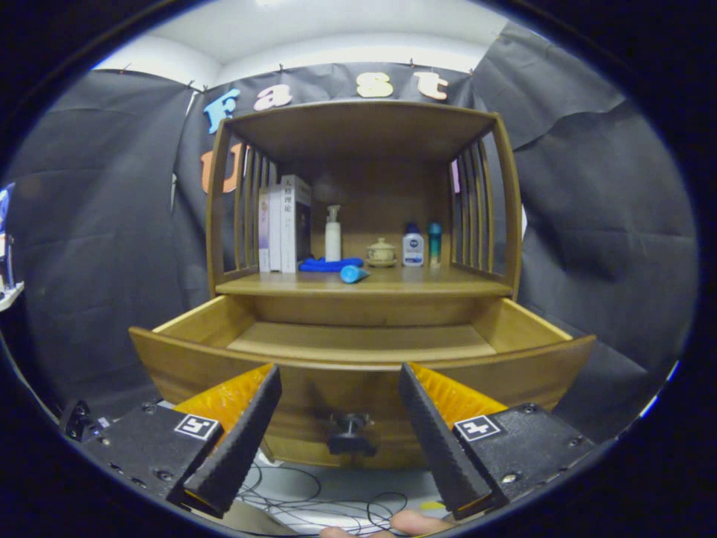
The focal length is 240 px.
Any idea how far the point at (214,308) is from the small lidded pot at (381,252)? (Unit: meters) About 0.433 m
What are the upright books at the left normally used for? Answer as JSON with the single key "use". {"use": "reading"}
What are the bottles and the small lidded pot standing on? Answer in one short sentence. They are standing on the shelf of a wooden cabinet.
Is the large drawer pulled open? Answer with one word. Yes
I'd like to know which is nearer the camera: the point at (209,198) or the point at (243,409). The point at (243,409)
